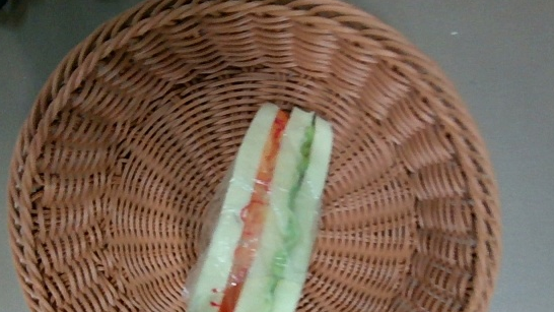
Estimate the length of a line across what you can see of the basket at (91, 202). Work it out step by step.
True size: about 28.3 cm
Opposite edges: (8, 208), (498, 208)
Size in the image = 498 - 8 = 490 px
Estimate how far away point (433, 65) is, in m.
0.21
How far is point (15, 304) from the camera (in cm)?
30.3
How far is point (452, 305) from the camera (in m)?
0.25
